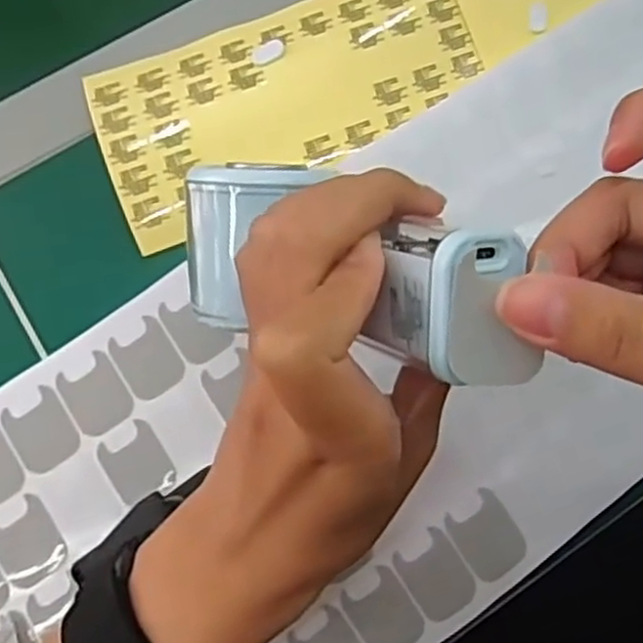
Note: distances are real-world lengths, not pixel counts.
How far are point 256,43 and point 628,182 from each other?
9.61 inches

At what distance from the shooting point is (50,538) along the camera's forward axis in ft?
1.111

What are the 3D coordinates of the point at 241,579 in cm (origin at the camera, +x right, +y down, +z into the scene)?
(-2.2, 7.7, 23.3)

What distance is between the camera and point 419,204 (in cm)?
19.8

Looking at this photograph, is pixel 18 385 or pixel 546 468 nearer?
pixel 546 468

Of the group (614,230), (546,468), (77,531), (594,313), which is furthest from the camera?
(77,531)

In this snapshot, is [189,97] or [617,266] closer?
[617,266]

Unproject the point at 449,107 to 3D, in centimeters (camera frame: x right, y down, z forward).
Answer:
(6.3, -10.6, 33.6)

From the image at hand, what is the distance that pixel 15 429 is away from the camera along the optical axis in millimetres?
345

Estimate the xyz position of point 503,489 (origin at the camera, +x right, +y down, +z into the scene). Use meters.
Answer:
(0.080, 0.072, 0.307)

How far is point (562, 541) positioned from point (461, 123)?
19.5 cm

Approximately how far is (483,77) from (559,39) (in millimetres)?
47

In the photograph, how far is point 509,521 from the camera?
30.3cm

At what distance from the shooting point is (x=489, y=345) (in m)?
0.173

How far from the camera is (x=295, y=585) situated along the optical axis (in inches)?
9.07

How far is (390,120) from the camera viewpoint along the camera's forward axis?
1.176 ft

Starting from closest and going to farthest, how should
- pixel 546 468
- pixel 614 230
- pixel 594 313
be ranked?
pixel 594 313 < pixel 614 230 < pixel 546 468

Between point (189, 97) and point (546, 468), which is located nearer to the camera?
point (546, 468)

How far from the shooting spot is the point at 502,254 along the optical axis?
179 mm

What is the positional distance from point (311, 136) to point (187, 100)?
65mm

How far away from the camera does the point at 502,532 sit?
30.3 cm

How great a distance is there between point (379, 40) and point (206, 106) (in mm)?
95
